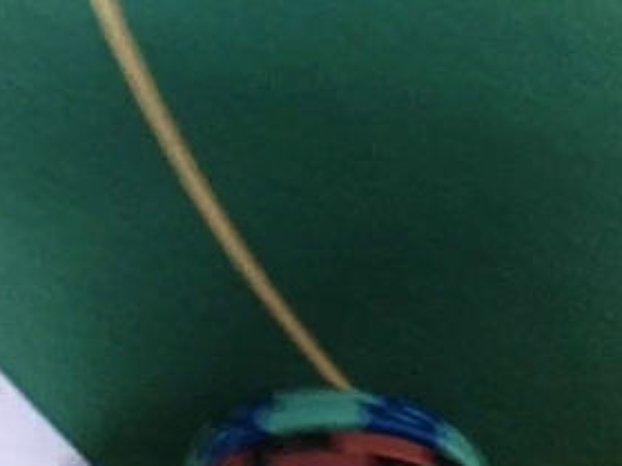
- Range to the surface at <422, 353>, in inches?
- 3.3 inches
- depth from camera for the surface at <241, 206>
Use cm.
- 7.8 centimetres
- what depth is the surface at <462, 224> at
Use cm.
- 7.8 centimetres
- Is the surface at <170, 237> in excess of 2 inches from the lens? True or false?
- true
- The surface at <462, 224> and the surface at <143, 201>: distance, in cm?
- 3.3 centimetres
